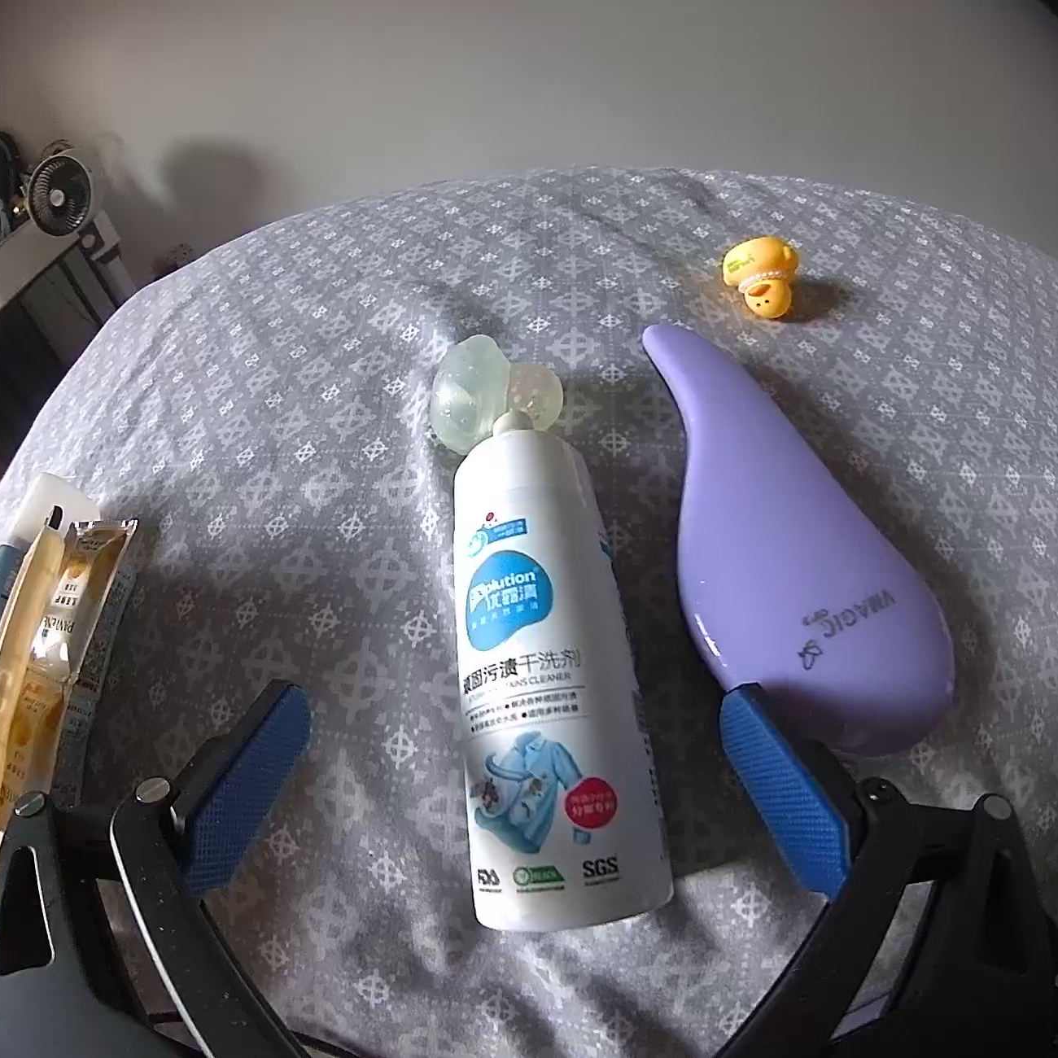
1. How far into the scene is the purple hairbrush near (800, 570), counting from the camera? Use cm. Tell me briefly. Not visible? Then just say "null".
About 10.9 cm from the camera.
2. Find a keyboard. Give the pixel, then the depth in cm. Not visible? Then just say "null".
null
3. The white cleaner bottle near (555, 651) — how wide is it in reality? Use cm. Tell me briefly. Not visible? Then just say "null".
The white cleaner bottle near (555, 651): about 3.9 cm.
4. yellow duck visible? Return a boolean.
true
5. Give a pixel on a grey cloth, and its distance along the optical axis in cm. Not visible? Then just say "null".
(271, 408), 23.1 cm
